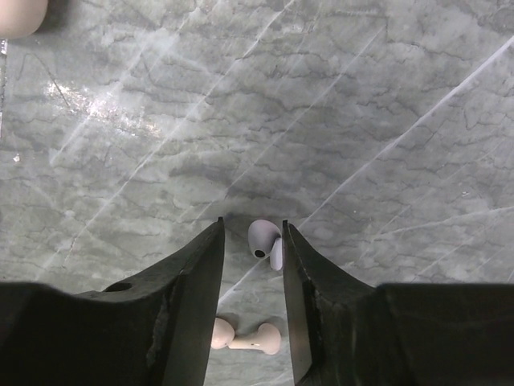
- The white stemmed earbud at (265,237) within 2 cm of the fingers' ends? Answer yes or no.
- Yes.
